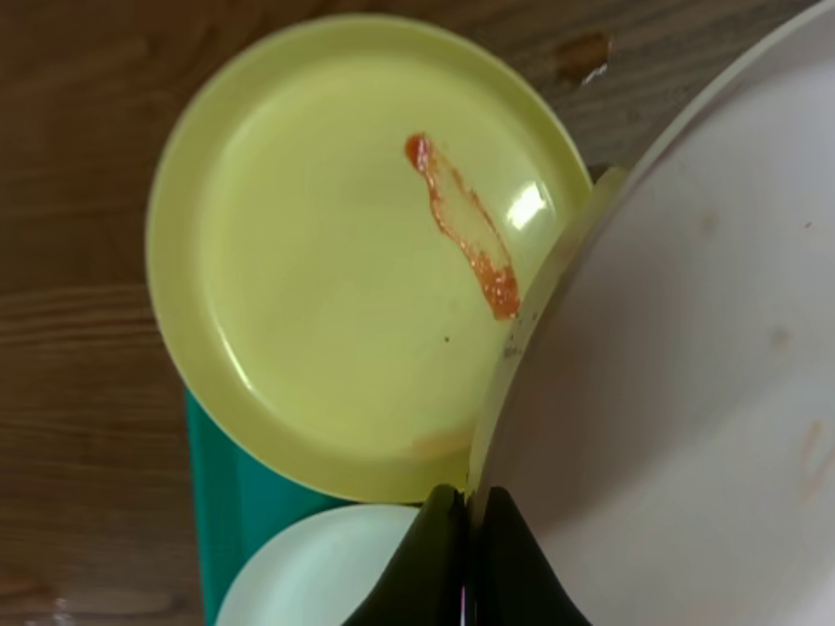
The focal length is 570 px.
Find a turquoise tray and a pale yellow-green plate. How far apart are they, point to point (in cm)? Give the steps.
Turquoise tray: at (249, 503), depth ≈ 26.4 cm
Pale yellow-green plate: at (334, 332), depth ≈ 24.7 cm
Difference across the image ≈ 9.2 cm
Depth difference = 26.4 - 24.7 = 1.7 cm
Straight-line distance = √(difference across the image² + depth difference²) = √(9.2² + 1.7²) = 9.4 cm
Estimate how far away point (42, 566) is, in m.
0.294
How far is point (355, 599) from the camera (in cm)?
25.2
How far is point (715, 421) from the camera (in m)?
0.103
